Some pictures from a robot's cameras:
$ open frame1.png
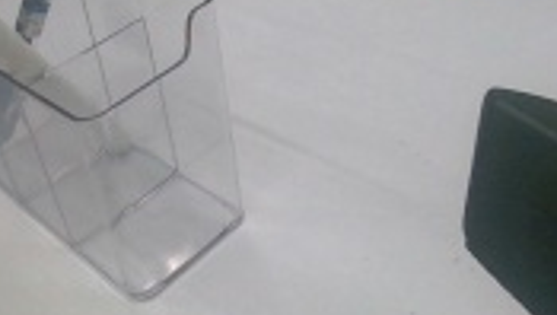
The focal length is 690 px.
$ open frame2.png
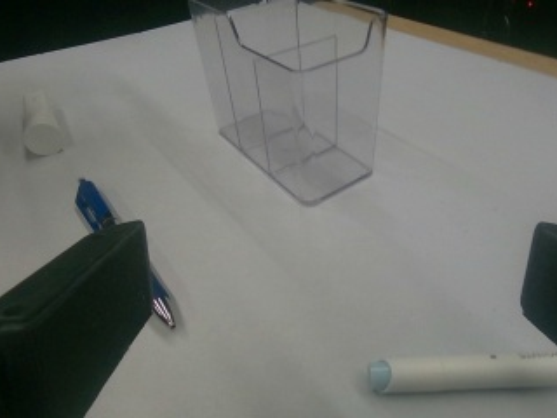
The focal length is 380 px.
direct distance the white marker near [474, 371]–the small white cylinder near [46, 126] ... 0.33 m
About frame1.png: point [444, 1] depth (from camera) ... 0.40 m
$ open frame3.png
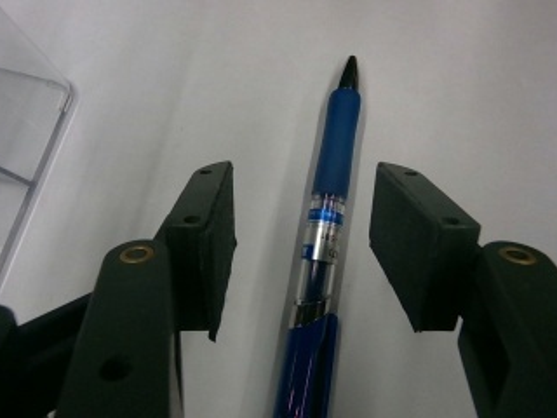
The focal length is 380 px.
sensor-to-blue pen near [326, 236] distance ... 0.12 m
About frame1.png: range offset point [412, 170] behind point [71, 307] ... 0.05 m
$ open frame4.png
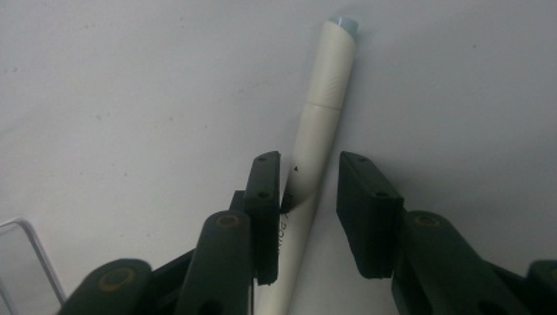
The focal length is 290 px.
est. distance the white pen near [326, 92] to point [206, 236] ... 0.06 m
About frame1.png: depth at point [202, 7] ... 0.22 m
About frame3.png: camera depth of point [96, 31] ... 0.15 m
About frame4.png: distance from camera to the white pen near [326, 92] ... 0.10 m
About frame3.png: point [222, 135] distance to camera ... 0.14 m
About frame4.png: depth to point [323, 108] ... 0.10 m
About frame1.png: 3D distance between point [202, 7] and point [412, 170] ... 0.13 m
